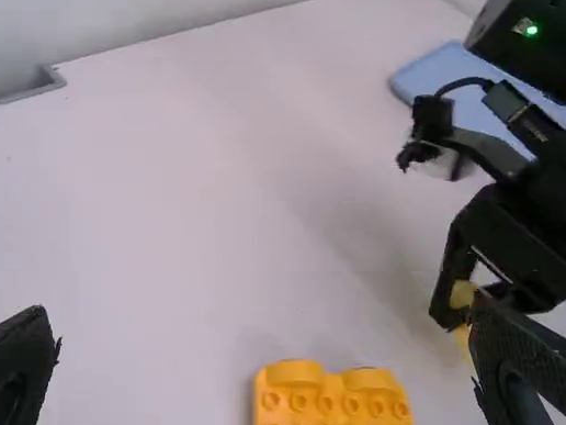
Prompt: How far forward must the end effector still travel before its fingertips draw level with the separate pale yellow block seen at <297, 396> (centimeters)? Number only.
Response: 8.7

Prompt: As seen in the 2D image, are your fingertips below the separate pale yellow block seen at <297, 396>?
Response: no

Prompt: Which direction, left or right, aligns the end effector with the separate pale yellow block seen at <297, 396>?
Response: right

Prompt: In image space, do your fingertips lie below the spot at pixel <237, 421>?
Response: no

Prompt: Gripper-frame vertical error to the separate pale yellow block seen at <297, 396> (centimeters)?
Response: 14.5 down

